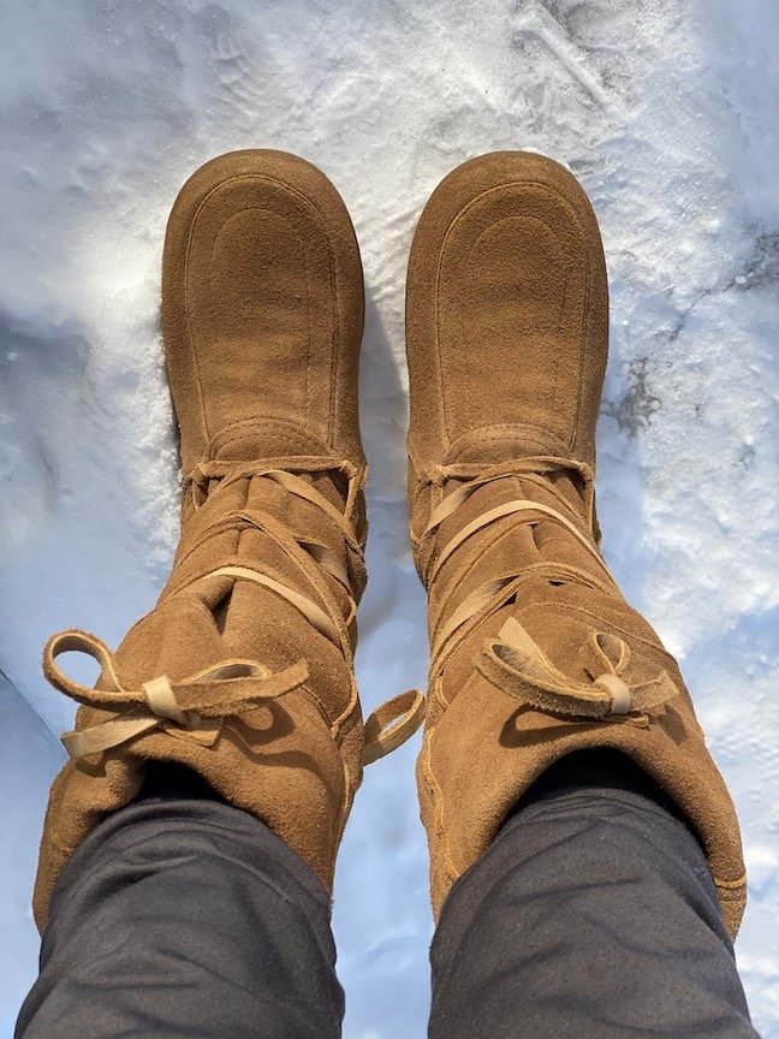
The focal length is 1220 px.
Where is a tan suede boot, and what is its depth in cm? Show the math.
Pixel: (527, 526)
Opposite edges: (479, 159), (731, 928)
Apparent span = sqrt((731 - 479)**2 + (928 - 159)**2) = 809 px
Actual span ~ 36.0 cm
Depth = focal length * actual span / apparent span = 1220 * 36.0 / 809 = 54.3 cm
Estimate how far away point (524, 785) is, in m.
0.40
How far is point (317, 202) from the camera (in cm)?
57.0
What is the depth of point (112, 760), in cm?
39.2
